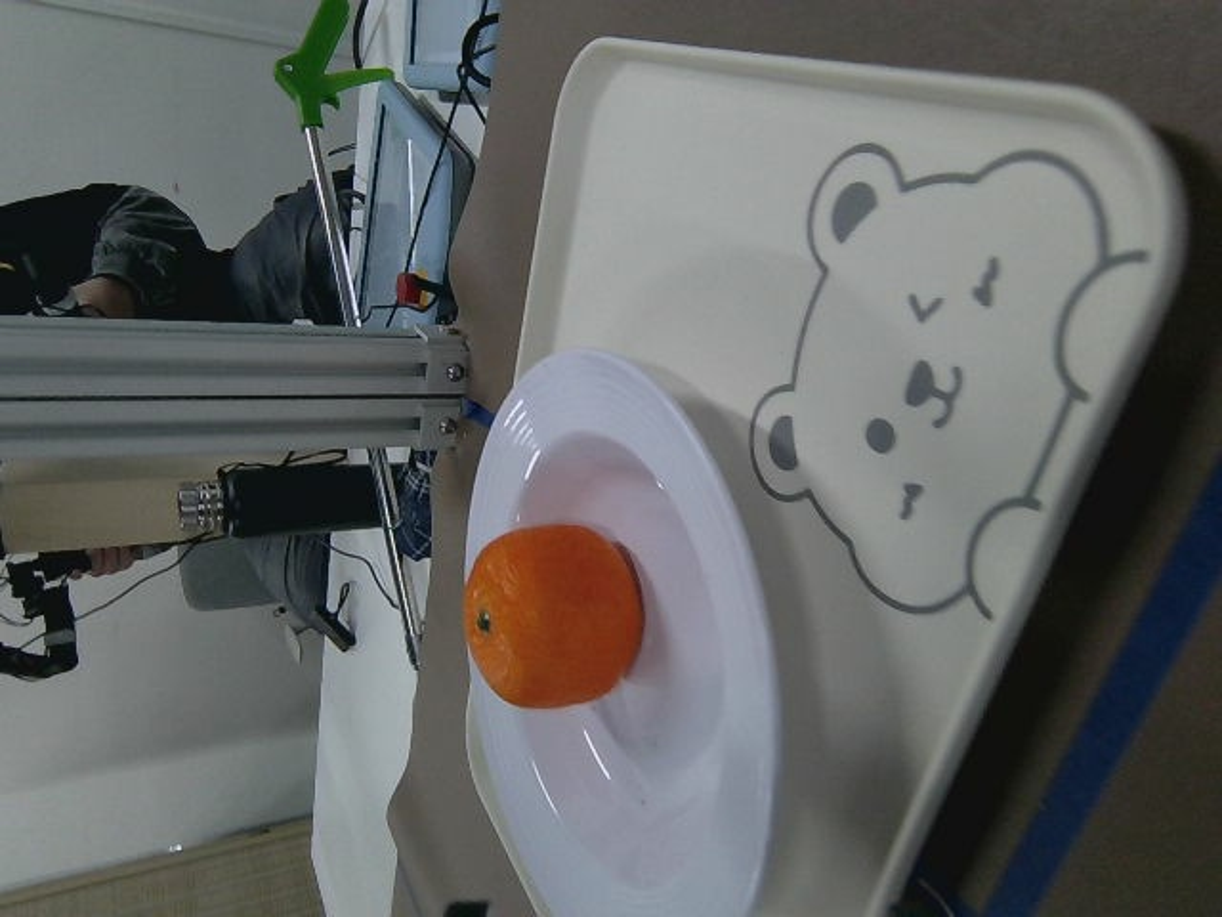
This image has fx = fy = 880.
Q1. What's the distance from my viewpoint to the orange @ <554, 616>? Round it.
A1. around 32 centimeters

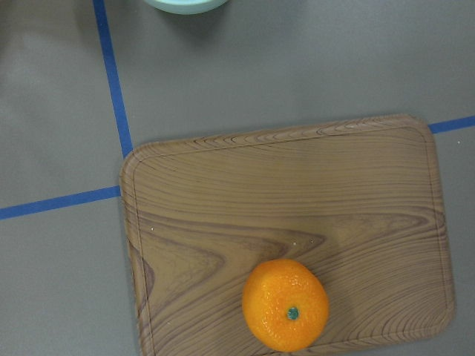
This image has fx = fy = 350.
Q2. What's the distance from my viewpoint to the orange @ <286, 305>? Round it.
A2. around 27 centimeters

